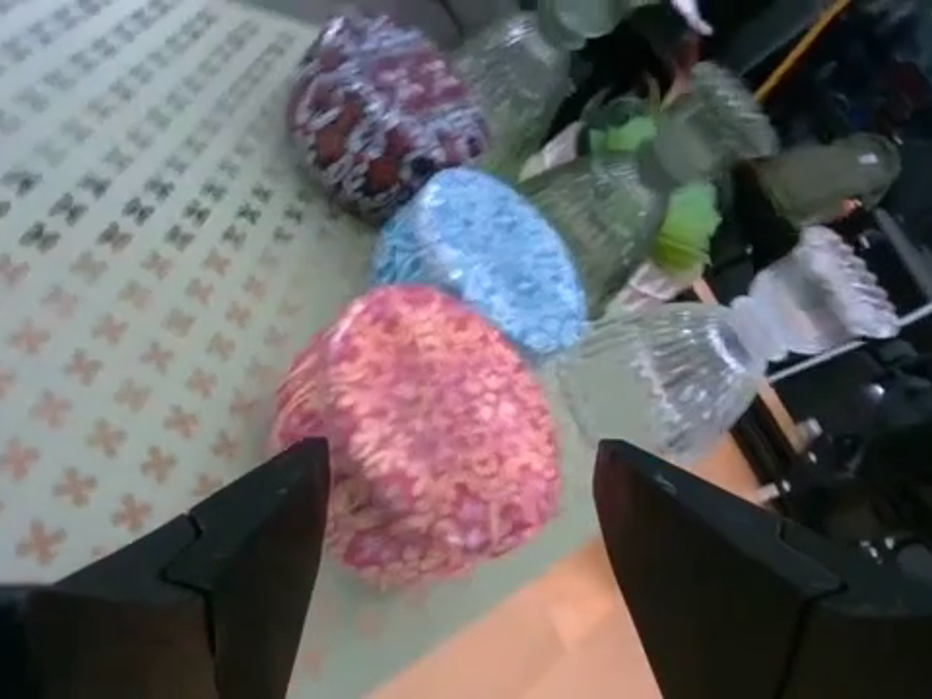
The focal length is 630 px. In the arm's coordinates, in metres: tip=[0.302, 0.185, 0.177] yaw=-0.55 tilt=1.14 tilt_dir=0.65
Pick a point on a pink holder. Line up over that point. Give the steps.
Pink holder: pixel (426, 428)
Spot straight below the gripper: (409, 495)
Offset right in the image ≈ 0.004 m
Offset up in the image ≈ 0.015 m
Image right, in the arm's axes = (cos(yaw), sin(yaw)) = (cos(-0.55), sin(-0.55)) = (0.853, -0.523)
Image up, in the arm's axes = (-sin(yaw), cos(yaw)) = (0.523, 0.853)
Move = offset right * image right + offset up * image up = 0.004 * (0.853, -0.523) + 0.015 * (0.523, 0.853) = (0.011, 0.011) m
Target = tip + move = (0.302, 0.185) + (0.011, 0.011) = (0.313, 0.196) m
Length of the move = sqrt(0.011^2 + 0.011^2) = 0.016 m
Lined up already (within 0.02 m)? 0.016 < 0.02, so yes
